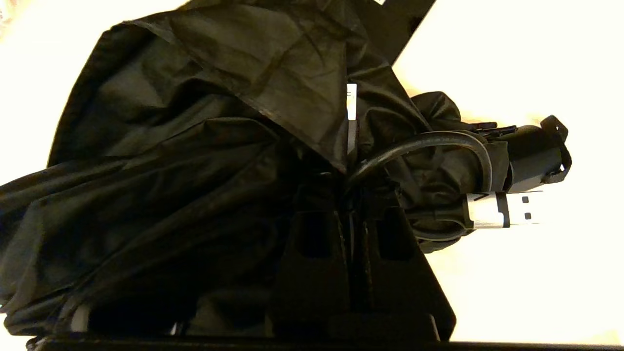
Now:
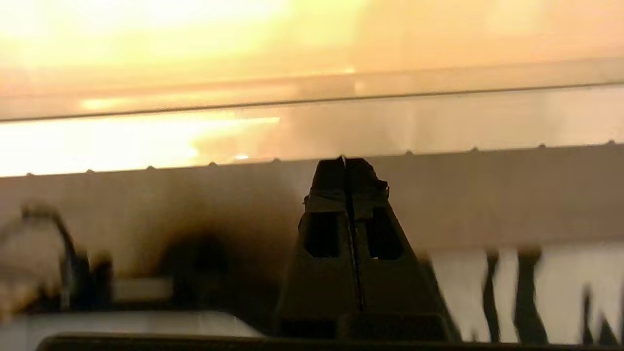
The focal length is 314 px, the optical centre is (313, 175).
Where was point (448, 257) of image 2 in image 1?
out of view
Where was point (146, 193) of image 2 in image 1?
out of view
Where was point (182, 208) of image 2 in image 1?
out of view
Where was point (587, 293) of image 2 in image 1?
out of view
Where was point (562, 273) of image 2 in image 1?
out of view
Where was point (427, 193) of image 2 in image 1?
out of view
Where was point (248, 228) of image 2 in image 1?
out of view
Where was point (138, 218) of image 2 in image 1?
out of view
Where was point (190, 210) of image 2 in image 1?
out of view
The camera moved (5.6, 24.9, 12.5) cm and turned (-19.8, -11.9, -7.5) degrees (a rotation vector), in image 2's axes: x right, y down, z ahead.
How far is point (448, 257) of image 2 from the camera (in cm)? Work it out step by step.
Match in image 1: out of view, so can't triangulate
Depth by eye ≈ 54.5 cm
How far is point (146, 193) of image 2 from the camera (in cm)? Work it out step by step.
Match in image 1: out of view, so can't triangulate
Depth by eye ≈ 54.4 cm
